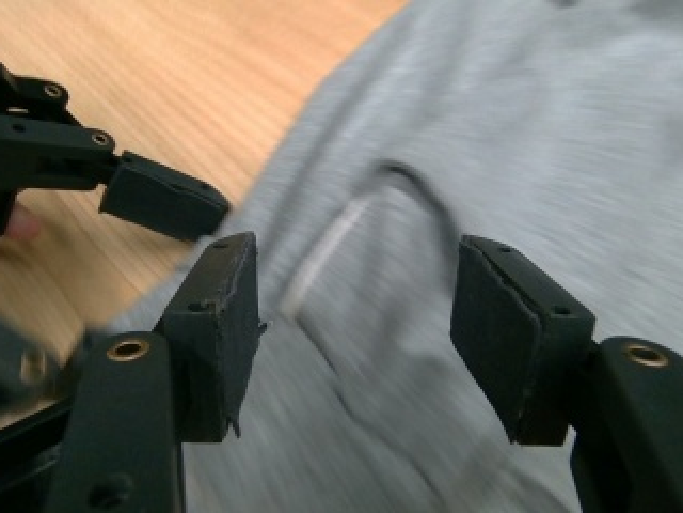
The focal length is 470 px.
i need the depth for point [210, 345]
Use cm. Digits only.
7.0

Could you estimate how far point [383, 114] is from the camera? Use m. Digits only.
0.214

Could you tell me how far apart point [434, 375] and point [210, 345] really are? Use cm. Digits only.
9.6

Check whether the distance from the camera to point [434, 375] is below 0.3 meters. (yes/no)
Yes.

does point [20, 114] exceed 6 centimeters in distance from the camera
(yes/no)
Yes.

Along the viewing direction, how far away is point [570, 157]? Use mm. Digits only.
211

